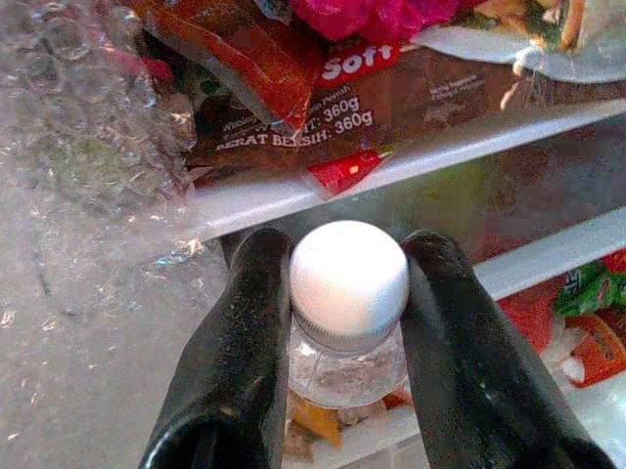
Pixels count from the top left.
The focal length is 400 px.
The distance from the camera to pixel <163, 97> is 15.6 centimeters.
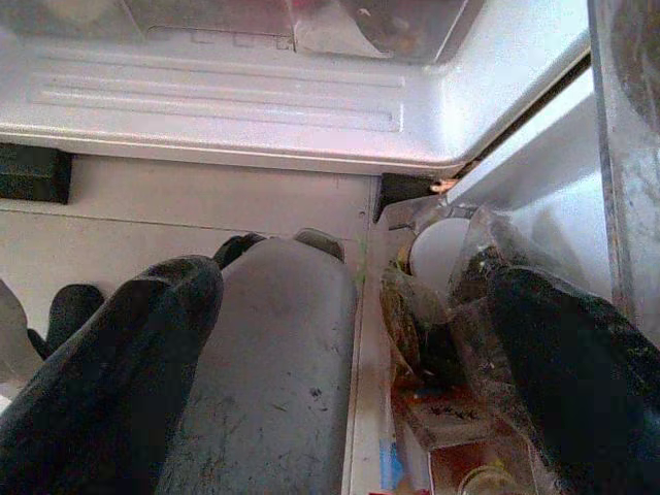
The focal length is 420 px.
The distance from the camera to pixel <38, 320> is 55.8 centimeters.
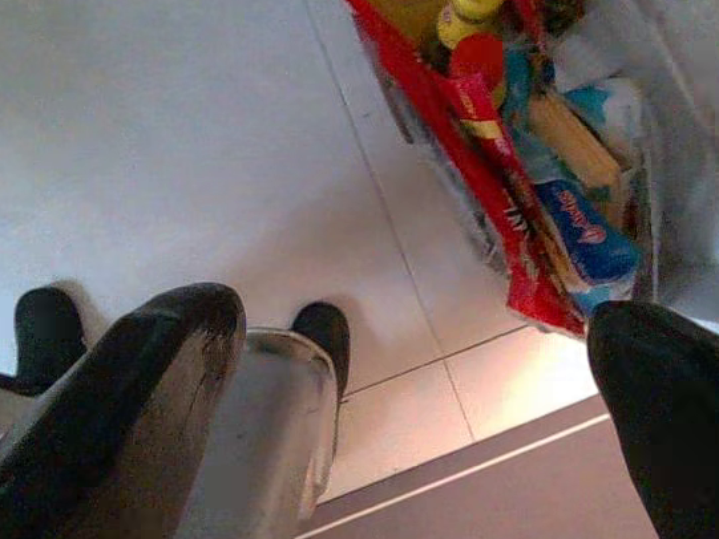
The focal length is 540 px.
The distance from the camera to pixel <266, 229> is 63.0 centimeters.
